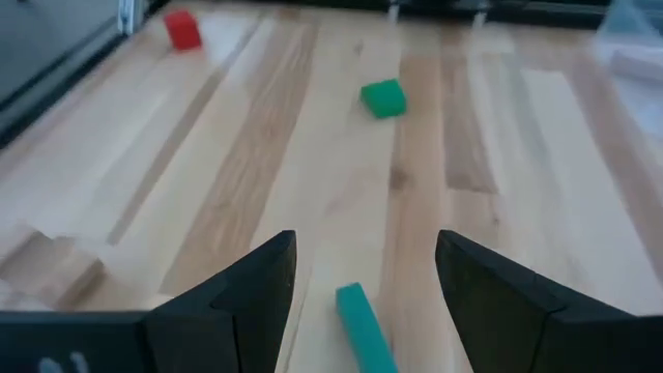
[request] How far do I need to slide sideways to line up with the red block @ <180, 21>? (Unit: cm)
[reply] 18.2 cm to the left
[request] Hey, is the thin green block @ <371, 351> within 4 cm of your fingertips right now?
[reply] no
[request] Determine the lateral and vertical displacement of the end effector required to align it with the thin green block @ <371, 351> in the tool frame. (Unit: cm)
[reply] 0.7 cm to the right, then 7.7 cm down
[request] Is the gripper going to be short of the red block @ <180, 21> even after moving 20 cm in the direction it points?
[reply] yes
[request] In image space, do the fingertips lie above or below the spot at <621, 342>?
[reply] above
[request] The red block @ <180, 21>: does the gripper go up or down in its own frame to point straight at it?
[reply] up
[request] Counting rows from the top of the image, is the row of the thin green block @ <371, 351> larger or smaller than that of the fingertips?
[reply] larger
